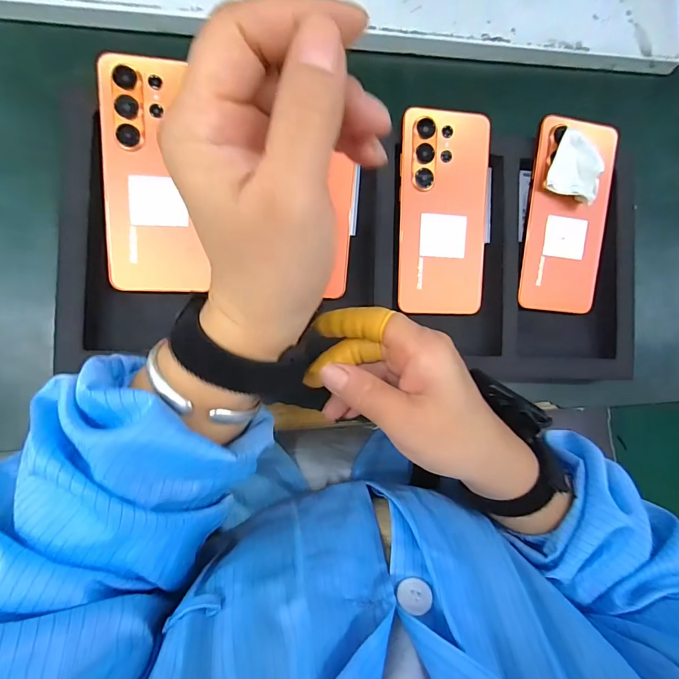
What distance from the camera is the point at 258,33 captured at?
0.436 ft

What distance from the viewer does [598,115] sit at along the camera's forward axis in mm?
382

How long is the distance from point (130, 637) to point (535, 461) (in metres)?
0.234

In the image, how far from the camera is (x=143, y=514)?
190 mm

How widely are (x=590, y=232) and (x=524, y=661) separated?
13.55 inches

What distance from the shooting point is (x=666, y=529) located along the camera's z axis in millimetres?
277

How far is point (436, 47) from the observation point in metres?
0.361

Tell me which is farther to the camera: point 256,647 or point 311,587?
point 311,587

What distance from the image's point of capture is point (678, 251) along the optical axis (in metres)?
0.414

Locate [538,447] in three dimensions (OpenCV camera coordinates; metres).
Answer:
(0.130, 0.070, 0.245)

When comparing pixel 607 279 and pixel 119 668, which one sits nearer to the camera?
pixel 119 668

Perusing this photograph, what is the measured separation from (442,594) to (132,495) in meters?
0.161

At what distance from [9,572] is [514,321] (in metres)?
0.361

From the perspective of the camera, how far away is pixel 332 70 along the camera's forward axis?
133 mm

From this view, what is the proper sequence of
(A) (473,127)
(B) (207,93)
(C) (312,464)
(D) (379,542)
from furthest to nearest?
(C) (312,464) → (A) (473,127) → (D) (379,542) → (B) (207,93)

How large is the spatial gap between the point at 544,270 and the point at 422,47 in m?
0.232

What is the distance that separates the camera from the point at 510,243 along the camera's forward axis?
1.137 ft

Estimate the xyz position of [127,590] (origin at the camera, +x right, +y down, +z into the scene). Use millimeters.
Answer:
(-107, 128, 206)

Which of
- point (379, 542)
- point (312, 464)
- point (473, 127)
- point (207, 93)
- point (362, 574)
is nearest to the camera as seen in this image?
point (207, 93)

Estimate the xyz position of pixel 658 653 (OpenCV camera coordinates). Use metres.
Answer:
(0.175, 0.172, 0.200)

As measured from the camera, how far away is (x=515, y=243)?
0.347m

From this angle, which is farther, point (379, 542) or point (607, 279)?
point (607, 279)

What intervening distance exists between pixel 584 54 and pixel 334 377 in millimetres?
412
